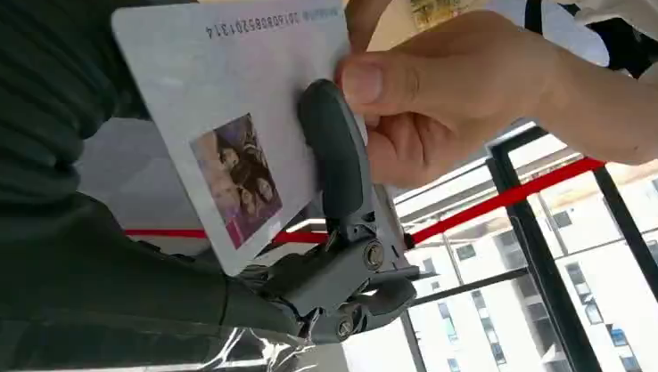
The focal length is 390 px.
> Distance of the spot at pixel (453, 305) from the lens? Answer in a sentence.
The z-distance from the camera to the spot at pixel (453, 305) is 363.9cm.
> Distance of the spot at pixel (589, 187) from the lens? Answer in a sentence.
The z-distance from the camera to the spot at pixel (589, 187) is 304.2cm.
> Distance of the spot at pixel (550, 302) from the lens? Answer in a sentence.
The z-distance from the camera to the spot at pixel (550, 302) is 285.7cm.
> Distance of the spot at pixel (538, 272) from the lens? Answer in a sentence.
The z-distance from the camera to the spot at pixel (538, 272) is 293.9cm.
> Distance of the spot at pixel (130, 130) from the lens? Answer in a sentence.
The z-distance from the camera to the spot at pixel (130, 130) is 183.0cm.
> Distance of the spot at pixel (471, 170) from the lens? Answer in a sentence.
The z-distance from the camera to the spot at pixel (471, 170) is 356.7cm.
